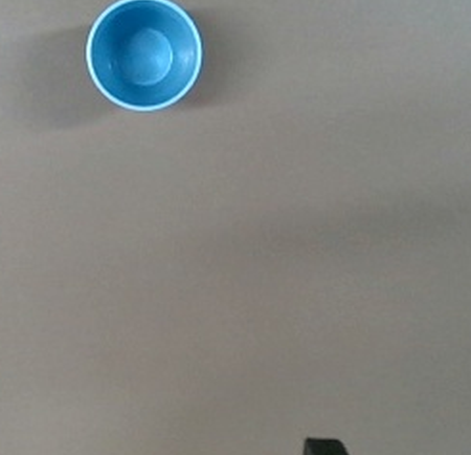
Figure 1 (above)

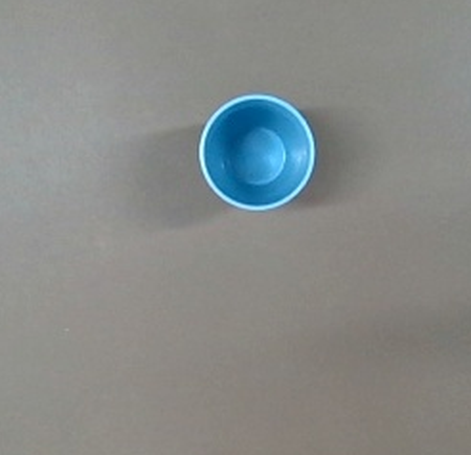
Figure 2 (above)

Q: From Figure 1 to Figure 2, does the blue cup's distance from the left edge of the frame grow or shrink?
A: grow
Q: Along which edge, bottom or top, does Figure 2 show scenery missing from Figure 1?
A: top
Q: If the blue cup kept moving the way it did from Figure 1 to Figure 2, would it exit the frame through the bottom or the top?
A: the bottom
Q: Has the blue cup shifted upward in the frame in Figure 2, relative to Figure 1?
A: no
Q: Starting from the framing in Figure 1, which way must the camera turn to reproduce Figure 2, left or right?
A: left
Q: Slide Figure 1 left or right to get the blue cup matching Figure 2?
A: right
